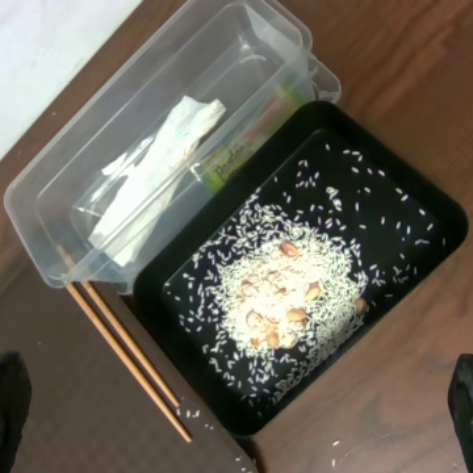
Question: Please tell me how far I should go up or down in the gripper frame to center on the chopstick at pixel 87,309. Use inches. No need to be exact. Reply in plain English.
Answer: The TCP, moving up or down in the gripper's frame to center on the chopstick at pixel 87,309, needs to go 8 in down.

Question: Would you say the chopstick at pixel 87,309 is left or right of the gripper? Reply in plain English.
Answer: Compared with the jaws, the chopstick at pixel 87,309 is off to the left.

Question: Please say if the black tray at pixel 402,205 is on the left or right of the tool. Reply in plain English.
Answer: Aligning the TCP with the black tray at pixel 402,205 requires a shift to the right.

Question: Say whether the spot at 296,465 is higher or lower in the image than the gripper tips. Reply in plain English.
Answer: In the image, the spot at 296,465 appears lower than the gripper tips.

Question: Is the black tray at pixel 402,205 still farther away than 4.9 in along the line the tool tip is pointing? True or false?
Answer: true

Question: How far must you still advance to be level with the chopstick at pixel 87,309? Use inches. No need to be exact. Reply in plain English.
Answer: In the gripper's forward direction, the gap from the tips to the chopstick at pixel 87,309 measures 13 in.

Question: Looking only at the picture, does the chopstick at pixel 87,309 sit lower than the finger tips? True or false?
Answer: False.

